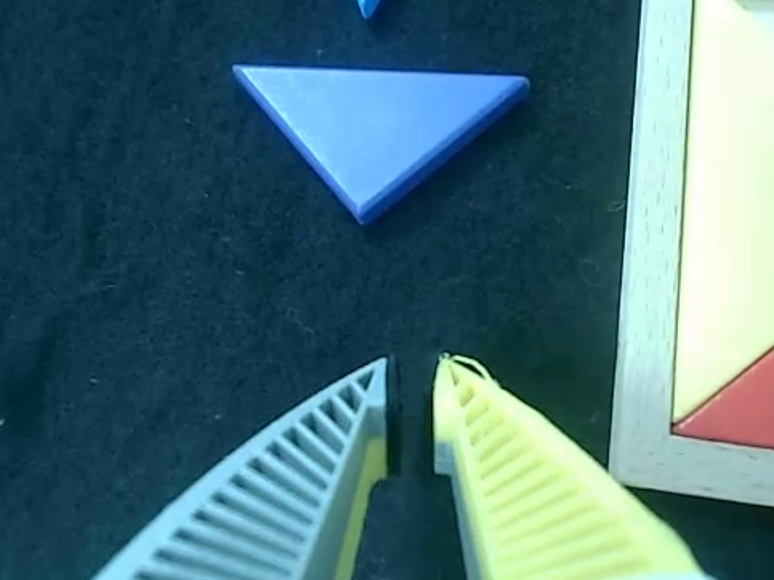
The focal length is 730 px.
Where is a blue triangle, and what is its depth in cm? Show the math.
Location: (374, 130)
Edge pixels: (376, 217), (381, 71)
Size in the image = √((381 - 376)² + (217 - 71)²) = 146 px
Physical size ≈ 3.2 cm
Depth = focal length · physical size / size in the image = 730 · 3.2 / 146 = 16.0 cm
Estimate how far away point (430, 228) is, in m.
0.157
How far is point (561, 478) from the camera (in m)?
0.094
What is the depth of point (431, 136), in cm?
15.2
